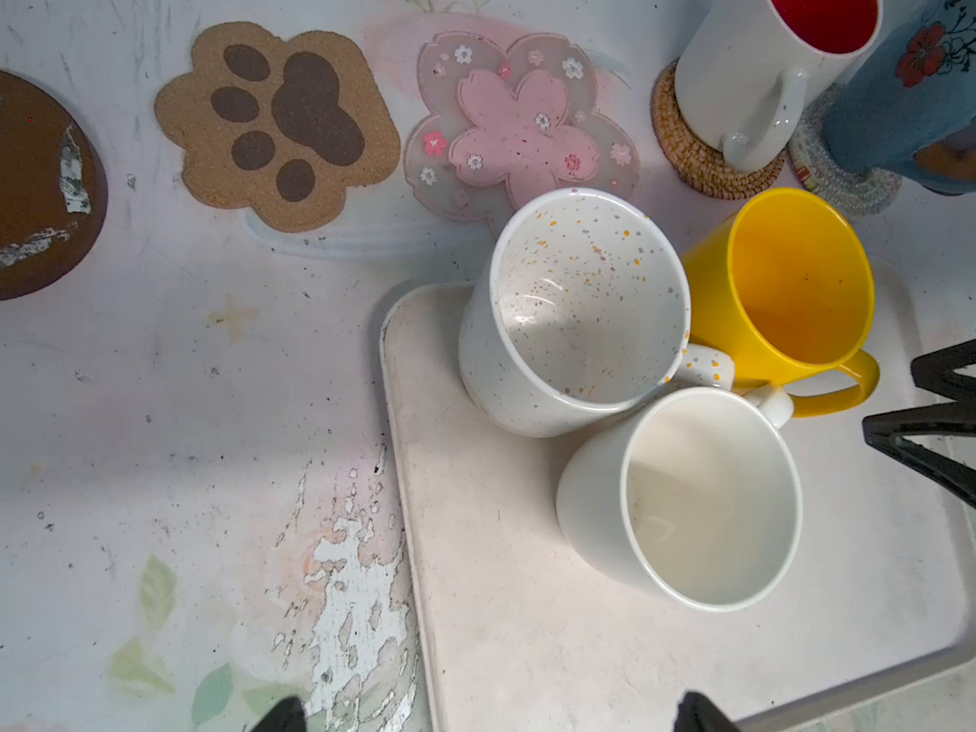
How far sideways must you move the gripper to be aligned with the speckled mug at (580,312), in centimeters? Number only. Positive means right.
+5.1
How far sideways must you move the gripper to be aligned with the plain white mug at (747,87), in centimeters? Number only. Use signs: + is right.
+15.2
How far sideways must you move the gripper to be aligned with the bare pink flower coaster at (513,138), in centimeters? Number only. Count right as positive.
+1.4
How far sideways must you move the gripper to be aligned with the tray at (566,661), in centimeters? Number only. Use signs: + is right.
+4.1
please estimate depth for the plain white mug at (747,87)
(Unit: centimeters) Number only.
28.5
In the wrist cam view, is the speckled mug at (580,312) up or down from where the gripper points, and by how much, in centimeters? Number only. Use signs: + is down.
-1.6
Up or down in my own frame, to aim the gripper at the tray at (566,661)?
down
